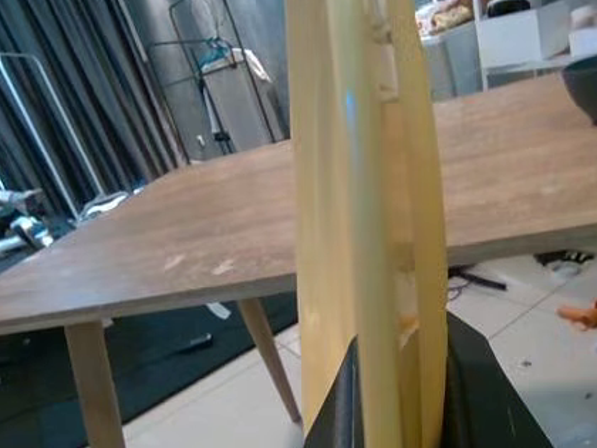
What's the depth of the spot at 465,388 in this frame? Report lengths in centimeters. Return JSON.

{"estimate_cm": 7.5}

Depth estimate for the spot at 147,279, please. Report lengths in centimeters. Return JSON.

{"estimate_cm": 63.6}

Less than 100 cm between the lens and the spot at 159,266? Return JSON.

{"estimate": true}

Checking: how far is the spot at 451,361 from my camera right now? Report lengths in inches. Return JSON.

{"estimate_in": 3.2}

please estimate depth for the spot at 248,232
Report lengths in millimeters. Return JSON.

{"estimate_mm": 660}

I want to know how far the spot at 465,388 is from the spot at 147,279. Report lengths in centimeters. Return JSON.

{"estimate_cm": 59.2}

